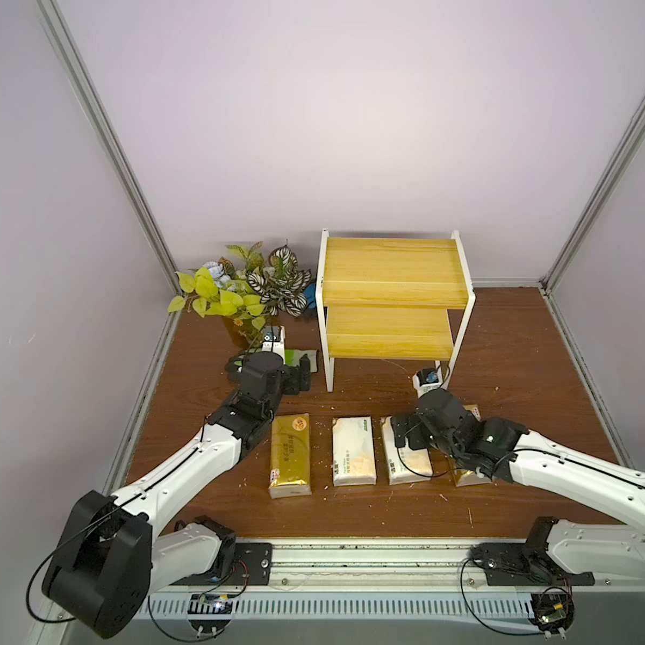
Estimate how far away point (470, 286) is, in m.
0.728
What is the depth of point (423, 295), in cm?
75.2
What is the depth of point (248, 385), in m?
0.634
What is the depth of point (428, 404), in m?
0.620
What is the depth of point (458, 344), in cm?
81.8
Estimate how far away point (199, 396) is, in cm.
99.2
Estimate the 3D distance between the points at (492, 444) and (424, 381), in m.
0.186
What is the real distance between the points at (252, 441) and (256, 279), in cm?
39.1
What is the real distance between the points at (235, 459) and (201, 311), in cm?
43.2
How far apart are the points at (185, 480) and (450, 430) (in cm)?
38.2
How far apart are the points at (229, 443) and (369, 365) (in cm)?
53.5
